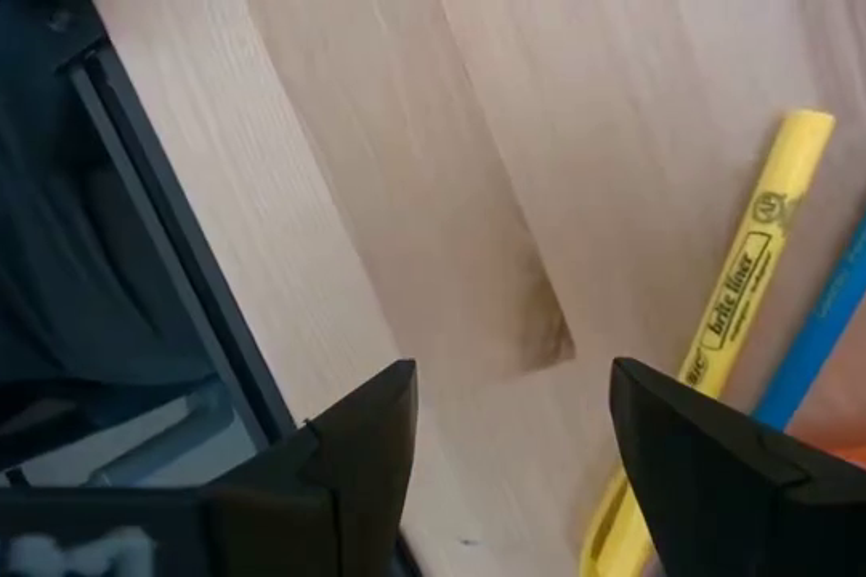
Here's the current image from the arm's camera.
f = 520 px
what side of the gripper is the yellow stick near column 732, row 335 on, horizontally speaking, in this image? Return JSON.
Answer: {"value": "right"}
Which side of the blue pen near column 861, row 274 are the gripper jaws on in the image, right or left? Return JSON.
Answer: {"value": "left"}
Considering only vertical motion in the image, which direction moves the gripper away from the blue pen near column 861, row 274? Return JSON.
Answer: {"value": "down"}
